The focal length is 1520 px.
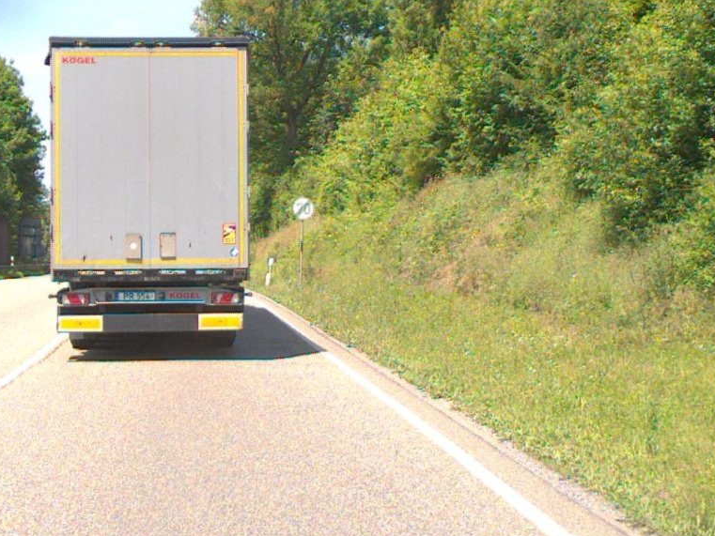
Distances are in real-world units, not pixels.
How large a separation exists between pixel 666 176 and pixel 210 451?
13.0 meters

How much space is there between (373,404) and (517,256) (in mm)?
12478

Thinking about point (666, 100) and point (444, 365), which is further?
point (666, 100)

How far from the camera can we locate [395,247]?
34.3 meters

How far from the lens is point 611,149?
75.4ft

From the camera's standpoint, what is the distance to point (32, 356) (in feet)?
64.5

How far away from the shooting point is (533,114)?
103 feet

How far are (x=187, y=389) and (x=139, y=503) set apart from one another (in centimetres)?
662

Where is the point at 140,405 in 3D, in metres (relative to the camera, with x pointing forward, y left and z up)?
(13.68, 1.96, -1.19)

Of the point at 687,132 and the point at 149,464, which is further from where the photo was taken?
the point at 687,132

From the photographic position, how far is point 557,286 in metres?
22.8

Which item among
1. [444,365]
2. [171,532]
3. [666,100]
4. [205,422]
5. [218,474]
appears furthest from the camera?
[666,100]

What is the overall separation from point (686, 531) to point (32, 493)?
3.78 metres

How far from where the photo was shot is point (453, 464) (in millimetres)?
10001

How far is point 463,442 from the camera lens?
436 inches

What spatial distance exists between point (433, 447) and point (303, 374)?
6508 millimetres

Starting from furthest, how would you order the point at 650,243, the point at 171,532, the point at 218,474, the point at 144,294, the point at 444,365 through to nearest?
the point at 650,243, the point at 144,294, the point at 444,365, the point at 218,474, the point at 171,532

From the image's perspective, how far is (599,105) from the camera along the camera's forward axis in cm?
2637

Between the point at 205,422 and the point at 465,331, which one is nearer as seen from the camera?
the point at 205,422

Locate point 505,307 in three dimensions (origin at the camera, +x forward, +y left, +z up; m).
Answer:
(23.95, -2.30, -0.58)

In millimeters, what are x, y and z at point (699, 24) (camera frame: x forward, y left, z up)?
(21993, -4840, 3305)

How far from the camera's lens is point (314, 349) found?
825 inches

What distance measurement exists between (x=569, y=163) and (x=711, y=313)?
911cm
